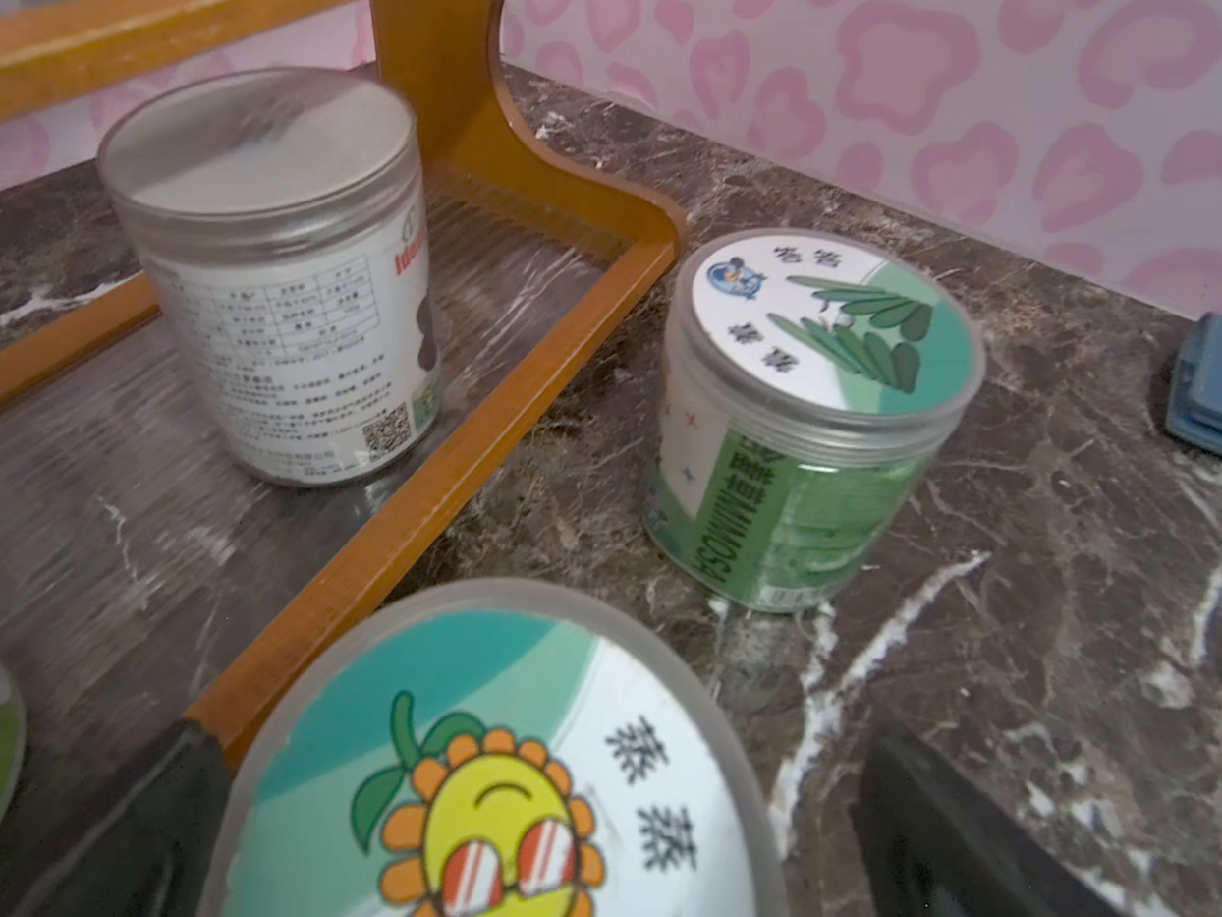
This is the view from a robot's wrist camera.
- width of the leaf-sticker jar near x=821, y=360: 76mm.
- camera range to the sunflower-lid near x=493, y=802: 99mm.
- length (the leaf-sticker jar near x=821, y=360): 112mm.
